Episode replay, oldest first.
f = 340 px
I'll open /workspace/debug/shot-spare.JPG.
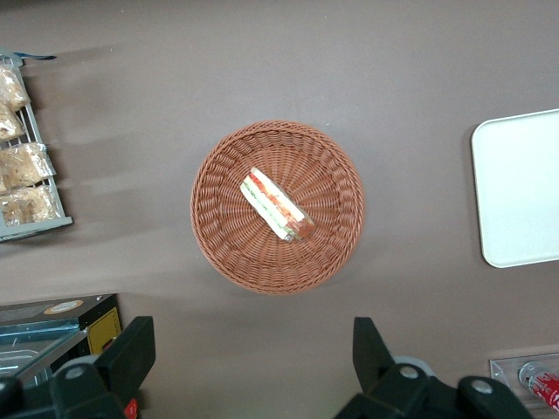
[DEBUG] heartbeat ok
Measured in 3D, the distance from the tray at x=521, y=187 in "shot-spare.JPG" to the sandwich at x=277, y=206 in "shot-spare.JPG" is 44.1 cm.
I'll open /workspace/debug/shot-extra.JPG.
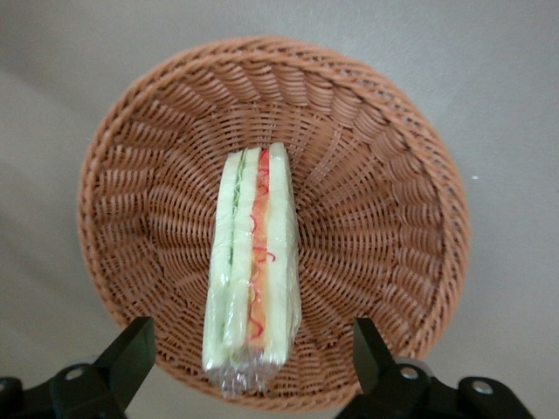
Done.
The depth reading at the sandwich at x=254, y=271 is 20.3 cm.
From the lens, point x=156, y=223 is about 30.3 cm away.
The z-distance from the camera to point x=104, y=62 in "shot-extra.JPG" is 28.2 cm.
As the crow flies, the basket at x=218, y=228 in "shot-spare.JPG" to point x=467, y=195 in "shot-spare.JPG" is 45.3 cm.
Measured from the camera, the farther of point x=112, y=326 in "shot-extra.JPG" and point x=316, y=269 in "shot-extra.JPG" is point x=112, y=326 in "shot-extra.JPG".
